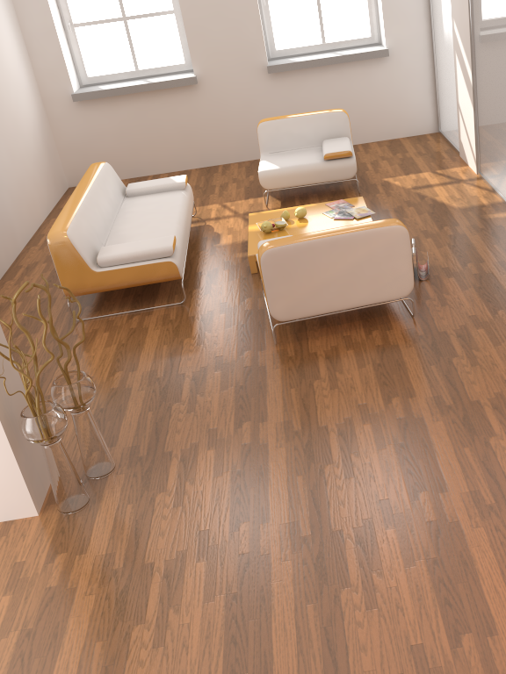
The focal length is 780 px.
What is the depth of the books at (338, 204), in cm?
664.4
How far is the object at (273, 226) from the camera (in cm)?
629.6
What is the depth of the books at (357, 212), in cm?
639.4
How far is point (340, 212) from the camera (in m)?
6.491
